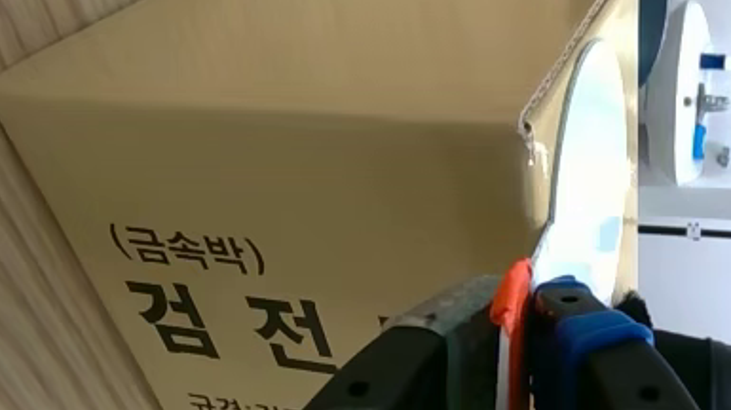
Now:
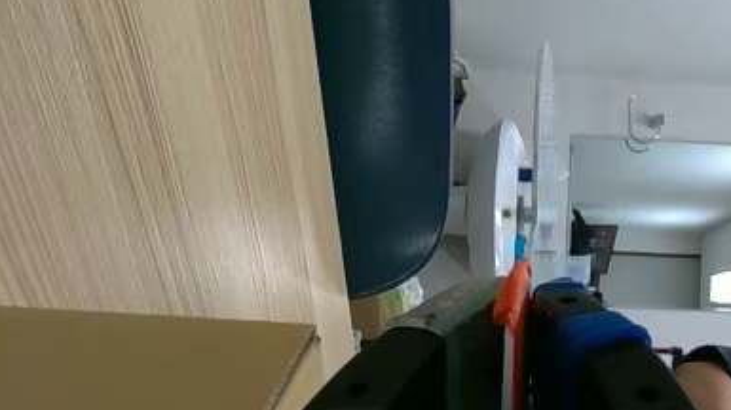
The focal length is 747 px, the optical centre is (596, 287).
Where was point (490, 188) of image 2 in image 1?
[673, 74]
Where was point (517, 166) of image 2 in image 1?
[700, 51]
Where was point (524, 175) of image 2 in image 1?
[707, 62]
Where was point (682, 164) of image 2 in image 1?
out of view
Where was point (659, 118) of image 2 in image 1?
out of view
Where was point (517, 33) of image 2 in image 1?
out of view
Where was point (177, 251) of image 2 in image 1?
out of view
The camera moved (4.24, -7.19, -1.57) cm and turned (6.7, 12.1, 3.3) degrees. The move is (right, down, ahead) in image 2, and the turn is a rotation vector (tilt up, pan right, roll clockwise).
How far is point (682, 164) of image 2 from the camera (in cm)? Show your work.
In image 1: out of view, so can't triangulate
Depth by eye ~ 276.6 cm
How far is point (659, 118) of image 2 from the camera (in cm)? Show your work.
In image 1: out of view, so can't triangulate
Depth by eye ~ 268.2 cm
